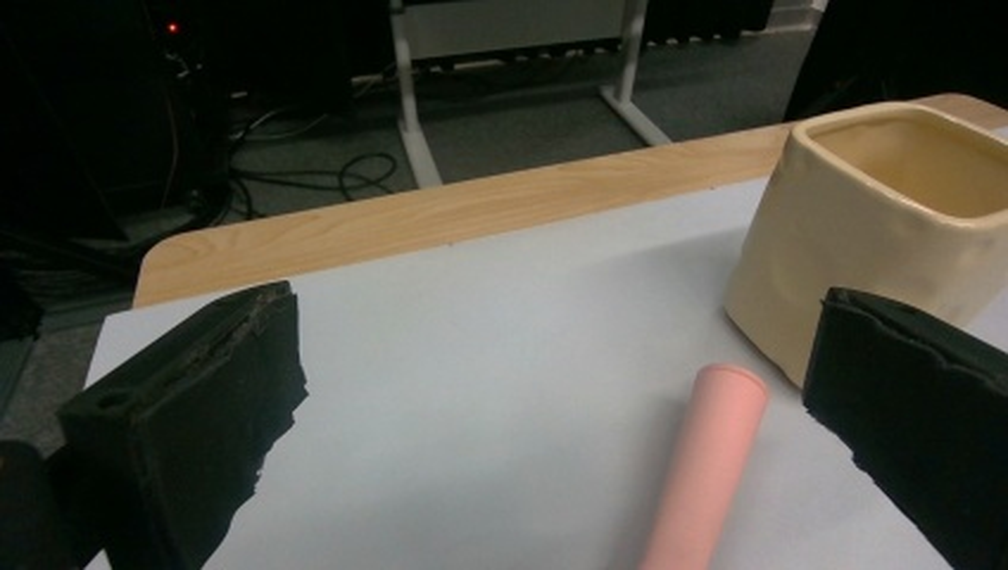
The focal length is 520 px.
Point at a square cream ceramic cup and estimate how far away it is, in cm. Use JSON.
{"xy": [880, 219], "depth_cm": 18.5}
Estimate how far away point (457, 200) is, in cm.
40.0
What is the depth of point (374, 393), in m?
0.249
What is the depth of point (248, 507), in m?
0.209
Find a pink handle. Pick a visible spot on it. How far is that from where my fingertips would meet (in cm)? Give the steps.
Where the fingertips would meet: at (551, 315), depth ≈ 11.2 cm
Pink handle: at (728, 390), depth ≈ 20.9 cm
Ahead = object depth − fingertip depth = 20.9 − 11.2 = 9.7 cm
Right of the fingertips ≈ 8.2 cm
Down from the fingertips ≈ 3.7 cm
Total distance = √(ahead² + right² + down²) = √(9.7² + 8.2² + 3.7²) = 13.2 cm
